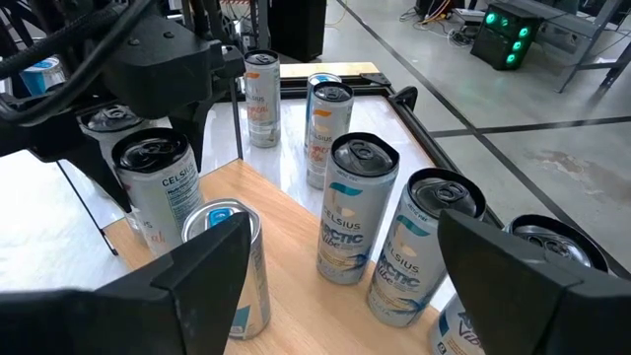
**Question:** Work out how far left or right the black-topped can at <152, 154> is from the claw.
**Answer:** For the black-topped can at <152, 154>: 5.1 inches left.

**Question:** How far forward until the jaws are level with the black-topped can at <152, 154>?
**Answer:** 5.0 inches along the approach axis.

